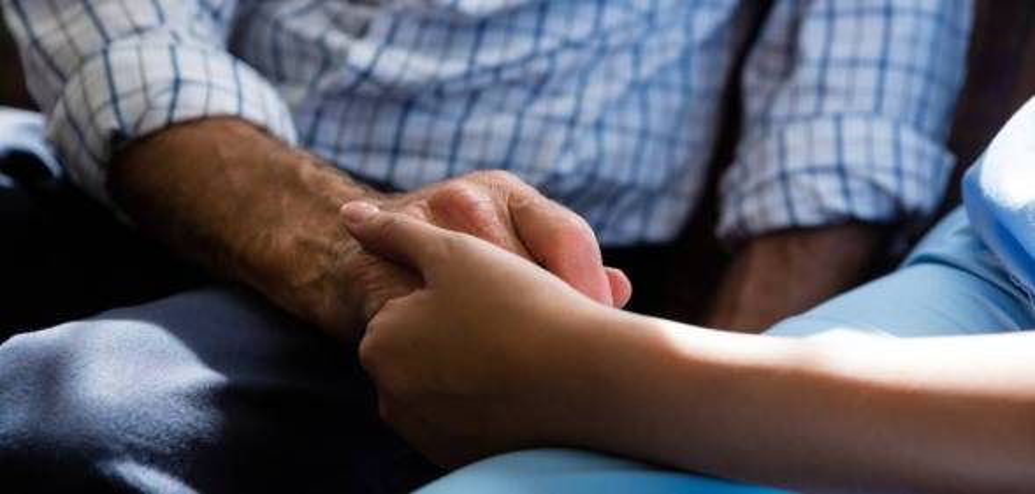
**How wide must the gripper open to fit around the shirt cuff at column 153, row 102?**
120mm

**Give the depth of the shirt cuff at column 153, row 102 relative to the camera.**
910mm

